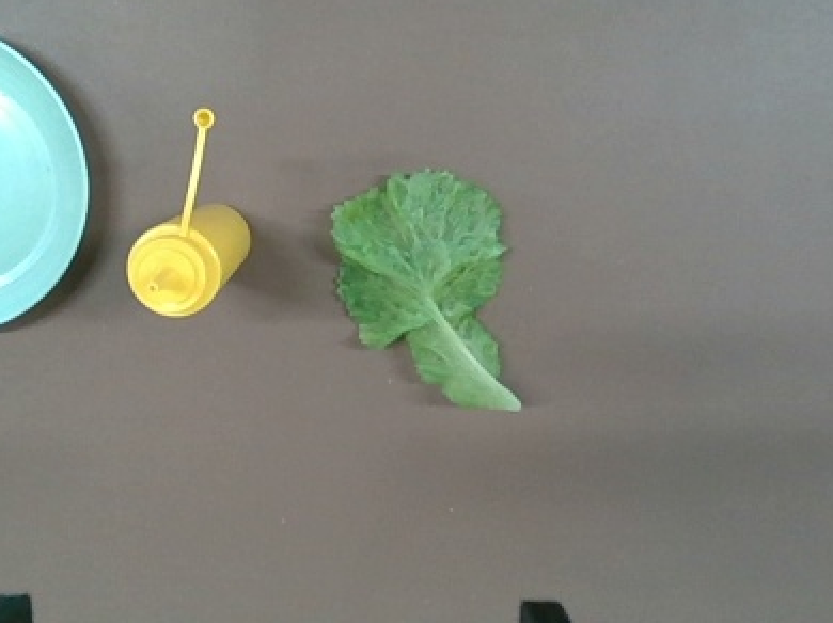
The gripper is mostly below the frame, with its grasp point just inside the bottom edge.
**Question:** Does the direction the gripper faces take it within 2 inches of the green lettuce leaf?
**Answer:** No

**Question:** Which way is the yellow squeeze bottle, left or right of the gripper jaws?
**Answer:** left

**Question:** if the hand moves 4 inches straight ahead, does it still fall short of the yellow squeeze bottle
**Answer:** Yes

